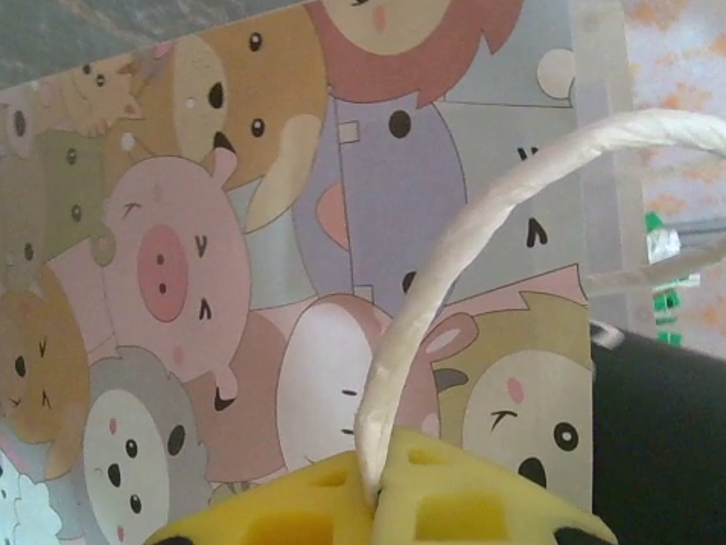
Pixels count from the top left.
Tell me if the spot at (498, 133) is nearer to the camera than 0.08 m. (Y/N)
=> N
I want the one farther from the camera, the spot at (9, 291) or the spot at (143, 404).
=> Looks like the spot at (9, 291).
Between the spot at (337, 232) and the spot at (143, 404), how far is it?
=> About 0.084 m, straight-line.
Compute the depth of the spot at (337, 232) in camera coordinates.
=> 0.132 m or so.
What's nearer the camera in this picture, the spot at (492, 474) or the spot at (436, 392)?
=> I'd say the spot at (492, 474).
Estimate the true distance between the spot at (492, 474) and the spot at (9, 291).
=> It's about 0.194 m.
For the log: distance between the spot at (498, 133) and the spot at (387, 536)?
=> That's roughly 0.074 m.
